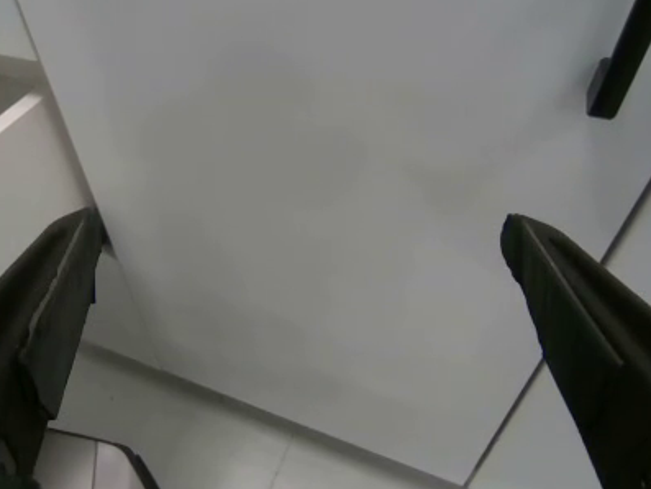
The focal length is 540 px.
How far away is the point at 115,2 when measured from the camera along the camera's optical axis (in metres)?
0.31

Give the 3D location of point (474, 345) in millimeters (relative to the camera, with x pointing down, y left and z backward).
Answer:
(82, -120, -450)

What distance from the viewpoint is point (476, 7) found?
25.4 centimetres

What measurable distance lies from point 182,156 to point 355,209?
5.24 inches

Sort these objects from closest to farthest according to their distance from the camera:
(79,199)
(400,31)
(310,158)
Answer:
(400,31)
(310,158)
(79,199)

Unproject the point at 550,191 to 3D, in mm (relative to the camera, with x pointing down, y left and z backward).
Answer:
(-31, -127, -320)

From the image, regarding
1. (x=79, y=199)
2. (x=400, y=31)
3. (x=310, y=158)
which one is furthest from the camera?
(x=79, y=199)

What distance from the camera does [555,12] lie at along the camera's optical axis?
0.818ft

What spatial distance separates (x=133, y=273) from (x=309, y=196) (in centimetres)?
25.5

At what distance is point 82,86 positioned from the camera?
1.207ft

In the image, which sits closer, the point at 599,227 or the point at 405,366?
the point at 599,227

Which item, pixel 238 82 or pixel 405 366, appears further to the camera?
pixel 405 366

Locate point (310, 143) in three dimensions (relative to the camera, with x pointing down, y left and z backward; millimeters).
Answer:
(-65, 10, -343)

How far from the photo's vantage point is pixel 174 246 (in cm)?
47.8

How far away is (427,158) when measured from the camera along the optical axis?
1.068 ft

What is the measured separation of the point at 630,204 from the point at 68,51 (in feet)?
1.19

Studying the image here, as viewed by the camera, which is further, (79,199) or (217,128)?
(79,199)

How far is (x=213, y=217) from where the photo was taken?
1.412ft

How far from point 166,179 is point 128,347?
1.167 ft

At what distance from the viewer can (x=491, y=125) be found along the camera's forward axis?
0.30m

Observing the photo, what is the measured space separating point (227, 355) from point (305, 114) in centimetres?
36.6

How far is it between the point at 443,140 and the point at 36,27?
0.28 m

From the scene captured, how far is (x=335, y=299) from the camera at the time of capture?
461mm
